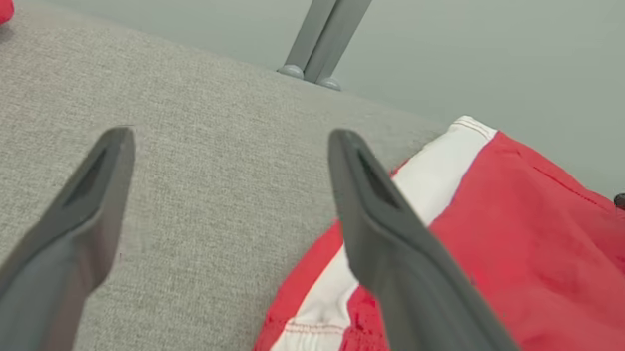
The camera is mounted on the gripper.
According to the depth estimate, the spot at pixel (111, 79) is 28.4 centimetres from the camera.
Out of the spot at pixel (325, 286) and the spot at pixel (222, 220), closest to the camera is the spot at pixel (325, 286).
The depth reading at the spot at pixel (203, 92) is 31.8 centimetres.
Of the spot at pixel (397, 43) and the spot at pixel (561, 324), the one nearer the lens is the spot at pixel (561, 324).
